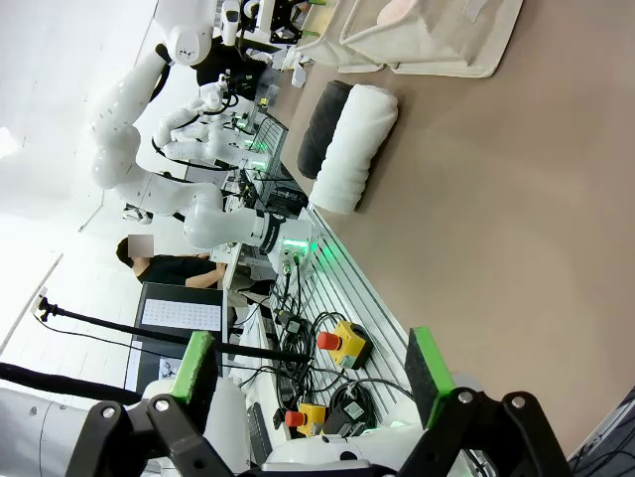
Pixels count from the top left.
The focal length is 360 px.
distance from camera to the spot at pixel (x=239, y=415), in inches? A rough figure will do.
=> Approximately 16 inches.
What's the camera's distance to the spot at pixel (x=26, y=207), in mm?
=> Approximately 4224 millimetres.
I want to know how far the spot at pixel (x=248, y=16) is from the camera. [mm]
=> Approximately 570 millimetres.
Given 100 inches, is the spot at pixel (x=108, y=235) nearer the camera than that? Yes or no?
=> No.
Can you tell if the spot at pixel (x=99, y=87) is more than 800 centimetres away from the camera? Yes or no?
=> No.
